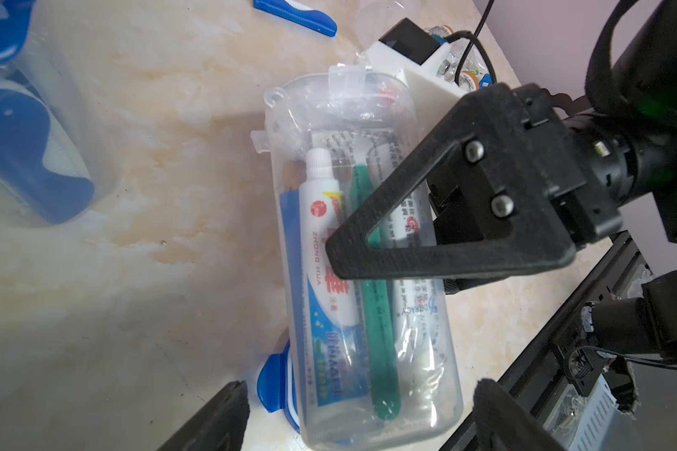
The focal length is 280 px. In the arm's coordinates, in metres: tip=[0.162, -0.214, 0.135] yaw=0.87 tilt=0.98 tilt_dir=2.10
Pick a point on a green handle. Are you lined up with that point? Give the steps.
Green handle: pixel (381, 345)
Going straight down, the gripper lands at: (353, 396)
Offset right in the picture ~ 0.007 m
Offset up in the picture ~ 0.015 m
Picture right, in the arm's axes = (cos(yaw), sin(yaw)) = (cos(0.87), sin(0.87)) = (0.645, 0.764)
Picture up, in the arm's axes = (-sin(yaw), cos(yaw)) = (-0.764, 0.645)
Move = offset right * picture right + offset up * picture up = 0.007 * (0.645, 0.764) + 0.015 * (-0.764, 0.645) = (-0.007, 0.015) m
New position = tip + move = (0.162, -0.214) + (-0.007, 0.015) = (0.155, -0.199) m
Distance to move = sqrt((-0.007)**2 + 0.015**2) = 0.017 m
Lined up (within 0.02 m)? 0.017 < 0.02, so yes
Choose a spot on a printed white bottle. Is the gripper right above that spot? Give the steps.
Printed white bottle: pixel (413, 303)
Going straight down, the gripper lands at: (353, 396)
Offset right in the picture ~ 0.017 m
Offset up in the picture ~ 0.029 m
Picture right, in the arm's axes = (cos(yaw), sin(yaw)) = (cos(0.87), sin(0.87)) = (0.645, 0.764)
Picture up, in the arm's axes = (-sin(yaw), cos(yaw)) = (-0.764, 0.645)
Move = offset right * picture right + offset up * picture up = 0.017 * (0.645, 0.764) + 0.029 * (-0.764, 0.645) = (-0.011, 0.032) m
New position = tip + move = (0.162, -0.214) + (-0.011, 0.032) = (0.151, -0.182) m
Distance to move = sqrt((-0.011)**2 + 0.032**2) = 0.034 m
Lined up (within 0.02 m)? 0.034 >= 0.02, so no
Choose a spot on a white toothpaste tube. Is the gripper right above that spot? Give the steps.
White toothpaste tube: pixel (325, 269)
Going straight down, the gripper lands at: (353, 396)
Offset right in the picture ~ -0.015 m
Offset up in the picture ~ 0.040 m
Picture right, in the arm's axes = (cos(yaw), sin(yaw)) = (cos(0.87), sin(0.87)) = (0.645, 0.764)
Picture up, in the arm's axes = (-sin(yaw), cos(yaw)) = (-0.764, 0.645)
Move = offset right * picture right + offset up * picture up = -0.015 * (0.645, 0.764) + 0.040 * (-0.764, 0.645) = (-0.040, 0.014) m
New position = tip + move = (0.162, -0.214) + (-0.040, 0.014) = (0.122, -0.200) m
Distance to move = sqrt((-0.040)**2 + 0.014**2) = 0.042 m
Lined up (within 0.02 m)? 0.042 >= 0.02, so no
